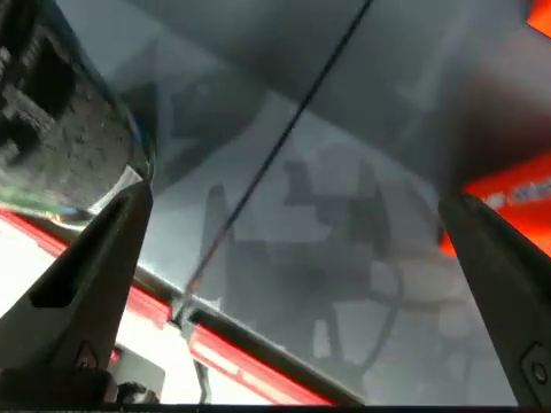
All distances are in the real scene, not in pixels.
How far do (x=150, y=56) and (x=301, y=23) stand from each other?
3.78 inches

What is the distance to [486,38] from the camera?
0.247m

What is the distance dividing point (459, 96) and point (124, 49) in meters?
0.209

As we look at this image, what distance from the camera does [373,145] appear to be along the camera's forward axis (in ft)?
0.740

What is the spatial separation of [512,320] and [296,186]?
0.140 m

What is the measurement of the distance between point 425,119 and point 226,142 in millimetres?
123

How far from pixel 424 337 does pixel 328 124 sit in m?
0.132

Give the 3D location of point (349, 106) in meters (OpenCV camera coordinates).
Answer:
(0.045, -0.061, 0.229)

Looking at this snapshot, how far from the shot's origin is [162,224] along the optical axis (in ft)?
0.659

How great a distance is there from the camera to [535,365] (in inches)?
3.09

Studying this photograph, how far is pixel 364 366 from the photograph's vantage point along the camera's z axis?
19.7cm

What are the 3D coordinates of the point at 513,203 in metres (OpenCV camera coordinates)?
(0.105, -0.001, 0.166)

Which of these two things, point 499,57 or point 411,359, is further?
point 499,57

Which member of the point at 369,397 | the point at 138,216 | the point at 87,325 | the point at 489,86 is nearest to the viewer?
the point at 87,325

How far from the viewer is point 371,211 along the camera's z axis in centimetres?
21.6

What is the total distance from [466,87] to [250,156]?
14.6cm

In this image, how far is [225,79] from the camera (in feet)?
0.734

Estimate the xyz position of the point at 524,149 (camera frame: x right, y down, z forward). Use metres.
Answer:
(0.156, -0.036, 0.235)

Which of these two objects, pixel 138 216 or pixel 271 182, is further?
pixel 271 182

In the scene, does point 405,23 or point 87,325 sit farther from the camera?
point 405,23

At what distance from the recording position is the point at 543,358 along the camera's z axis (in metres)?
0.076

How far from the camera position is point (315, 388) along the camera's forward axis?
0.196 meters

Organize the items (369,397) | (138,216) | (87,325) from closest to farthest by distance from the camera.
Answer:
(87,325) < (138,216) < (369,397)
